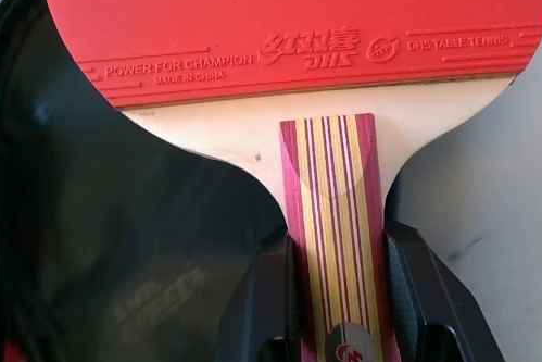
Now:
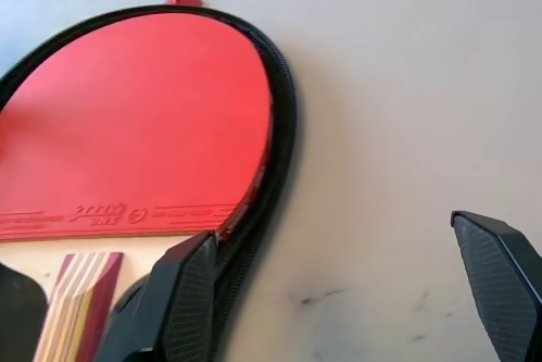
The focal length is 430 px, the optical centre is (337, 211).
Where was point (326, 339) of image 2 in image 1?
hidden
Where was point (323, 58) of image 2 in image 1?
hidden
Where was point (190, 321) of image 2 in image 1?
on the gripper
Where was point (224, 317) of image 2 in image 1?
hidden
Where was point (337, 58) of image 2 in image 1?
hidden
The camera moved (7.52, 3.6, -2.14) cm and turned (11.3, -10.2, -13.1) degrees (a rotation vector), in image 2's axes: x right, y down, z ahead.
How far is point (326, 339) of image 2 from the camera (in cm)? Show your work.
In image 1: hidden, so can't triangulate
Estimated depth ~ 17.3 cm
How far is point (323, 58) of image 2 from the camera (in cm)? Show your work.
In image 1: hidden, so can't triangulate
Estimated depth ~ 22.8 cm
